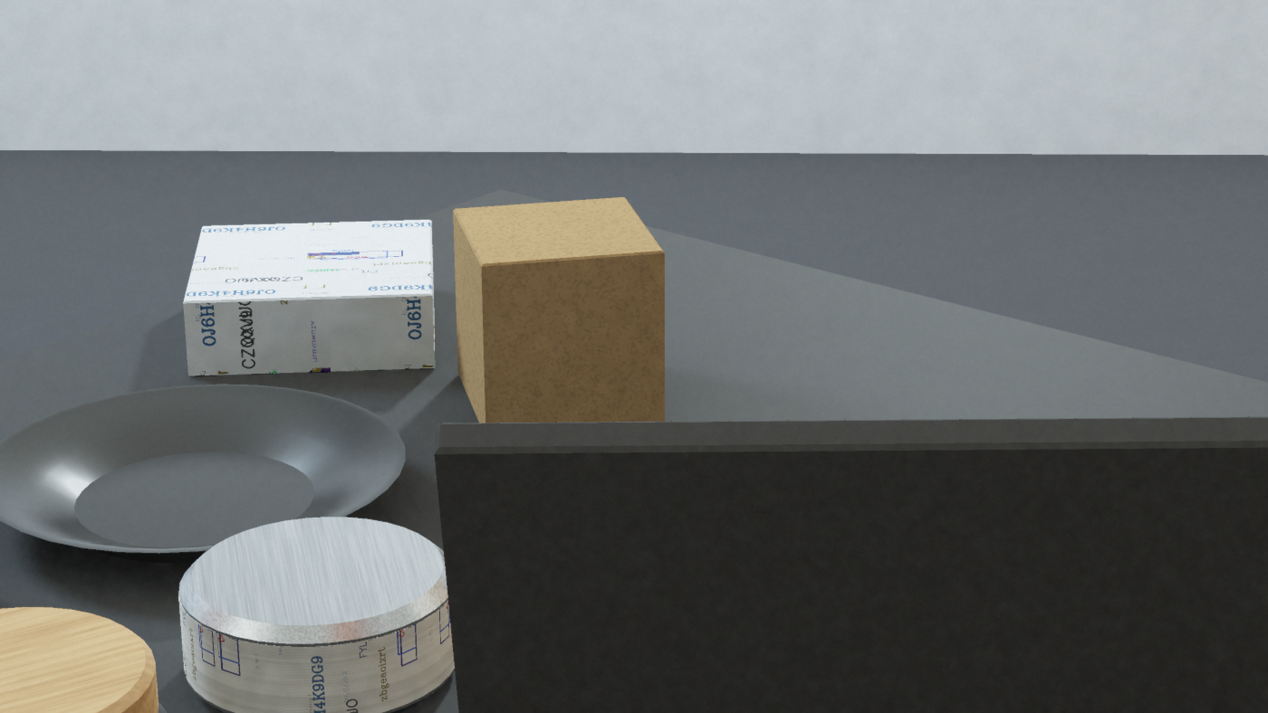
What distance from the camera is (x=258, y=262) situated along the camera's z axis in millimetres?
1080

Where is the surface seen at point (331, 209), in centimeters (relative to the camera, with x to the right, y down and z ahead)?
(-46.4, -22.6, 400.3)

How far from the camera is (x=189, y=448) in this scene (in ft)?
3.17

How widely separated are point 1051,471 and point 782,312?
0.58 m

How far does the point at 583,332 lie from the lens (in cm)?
97.8

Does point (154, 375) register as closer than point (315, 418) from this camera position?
No

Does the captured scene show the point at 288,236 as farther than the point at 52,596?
Yes

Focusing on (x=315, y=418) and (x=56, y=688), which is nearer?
(x=56, y=688)

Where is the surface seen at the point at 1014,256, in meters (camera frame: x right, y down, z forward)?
(0.553, -0.145, 3.777)

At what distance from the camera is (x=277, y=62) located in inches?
167.21

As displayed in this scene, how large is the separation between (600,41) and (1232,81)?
3.358ft

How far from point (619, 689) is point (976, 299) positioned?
305.5 centimetres

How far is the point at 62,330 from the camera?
350.5 cm

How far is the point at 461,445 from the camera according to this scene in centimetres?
52.6

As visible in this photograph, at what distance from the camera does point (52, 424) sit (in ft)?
3.14

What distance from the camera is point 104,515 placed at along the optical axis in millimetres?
913

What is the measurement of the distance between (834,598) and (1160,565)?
0.07 m
